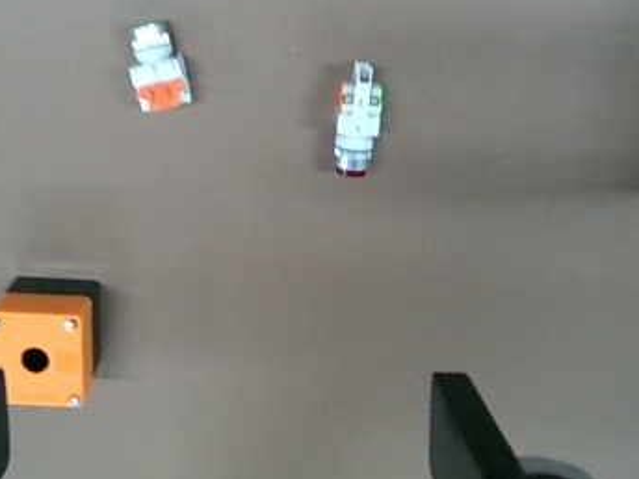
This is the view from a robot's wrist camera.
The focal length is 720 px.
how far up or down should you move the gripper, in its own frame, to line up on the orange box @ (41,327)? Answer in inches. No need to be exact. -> It's 4in down.
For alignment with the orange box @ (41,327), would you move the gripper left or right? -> That's left.
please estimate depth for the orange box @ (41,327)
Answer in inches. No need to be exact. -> I'd estimate 21in.
